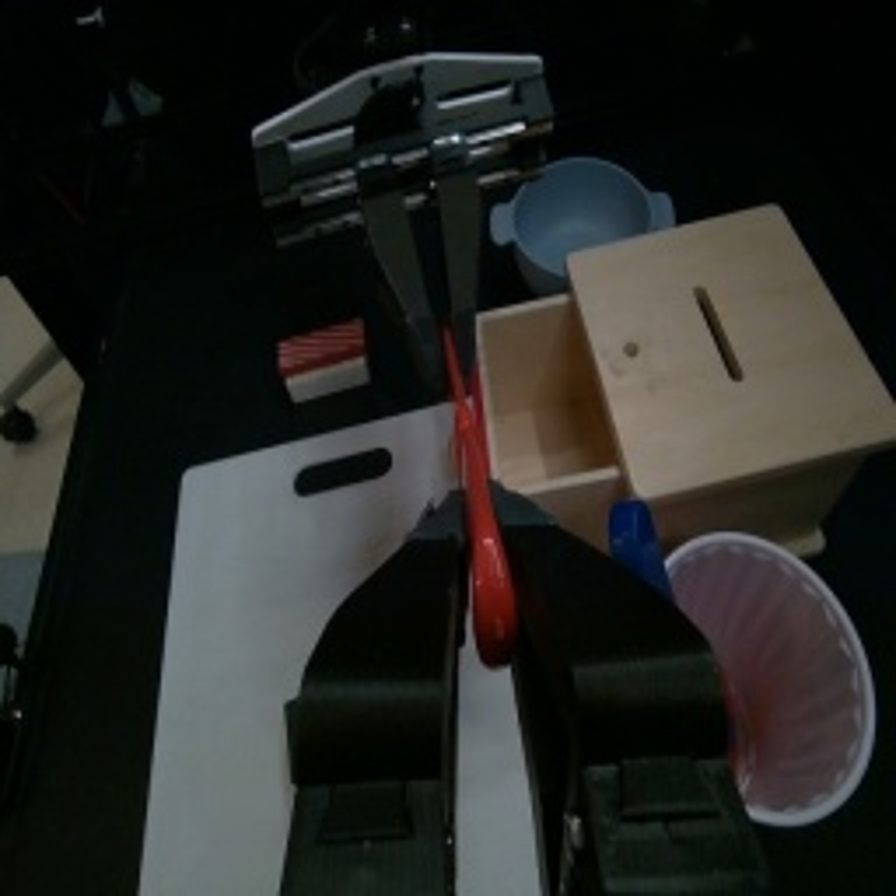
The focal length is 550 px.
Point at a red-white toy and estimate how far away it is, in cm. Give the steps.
Pixel: (323, 355)
Endpoints: (281, 375), (365, 351)
Size in pixels = sqrt((365 - 281)^2 + (375 - 351)^2) = 87 px
True size ≈ 7.5 cm
Distance = focal length * true size / size in pixels = 550 * 7.5 / 87 = 47.4 cm
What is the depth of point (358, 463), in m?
0.454
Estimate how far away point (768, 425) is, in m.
0.315
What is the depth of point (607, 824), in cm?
6.8
